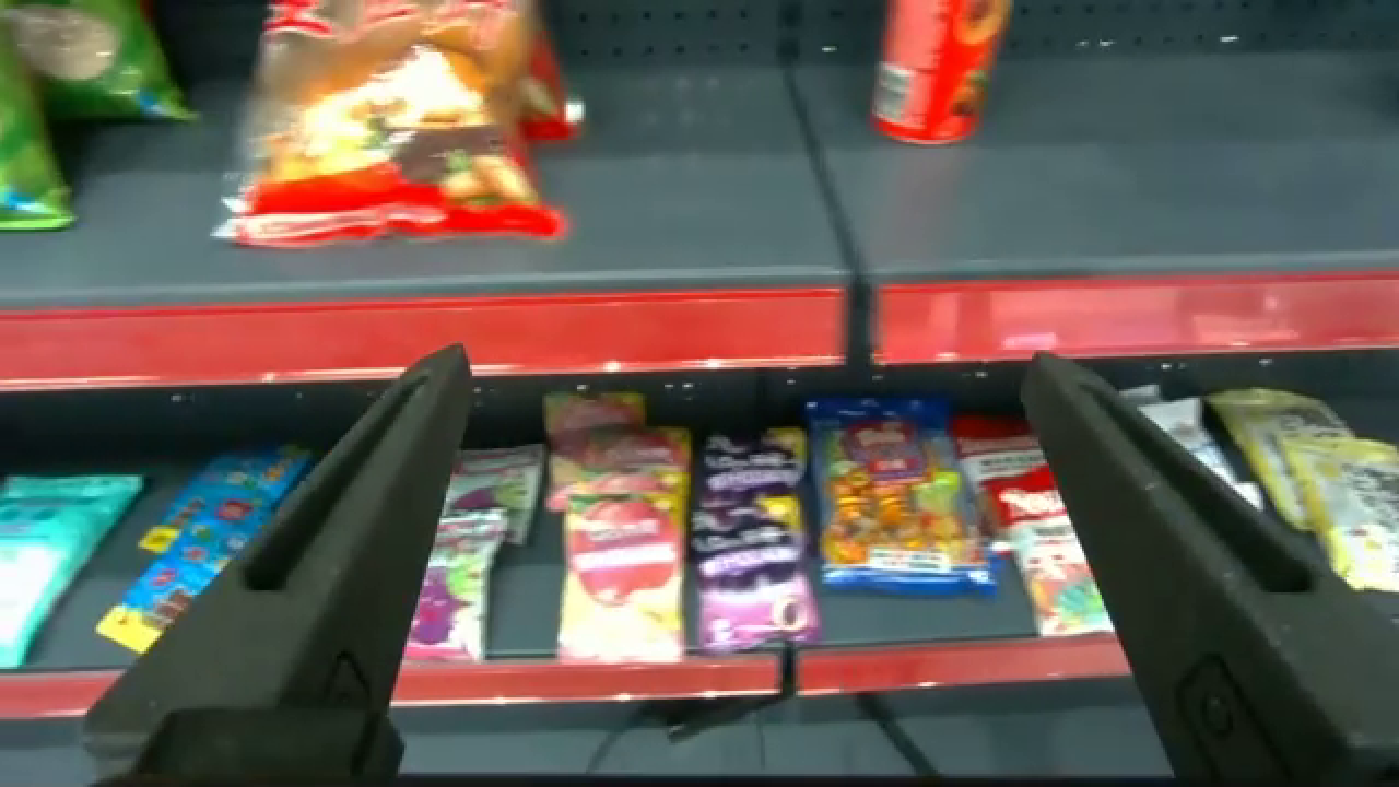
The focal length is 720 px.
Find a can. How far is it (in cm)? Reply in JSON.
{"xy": [930, 77], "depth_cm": 43.2}
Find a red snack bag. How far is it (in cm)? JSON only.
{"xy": [385, 141], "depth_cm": 37.3}
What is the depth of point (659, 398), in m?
0.807
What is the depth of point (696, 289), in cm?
35.0
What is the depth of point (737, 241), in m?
0.374
